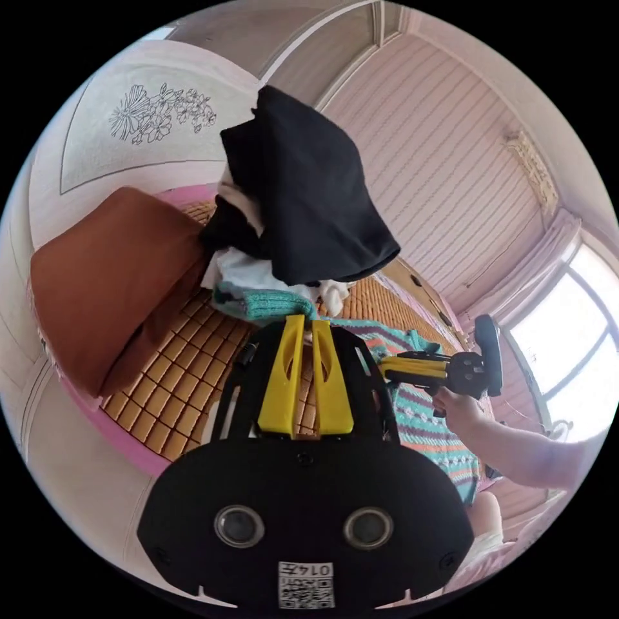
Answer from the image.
(1) Depth-wise, point (359, 426) or point (358, 264): which comes first?
Solution: Point (359, 426)
(2) does the camera sit more than 14 centimetres from point (336, 273)
Write 1 for yes and 0 for no.
Solution: 1
(3) how much behind point (319, 240) is point (352, 263)
Solution: 3.9 centimetres
(4) Distance of point (332, 236) from the lens?
Solution: 23.5 centimetres
(5) I'd like the distance from the camera to point (324, 244).
Solution: 23.3 centimetres
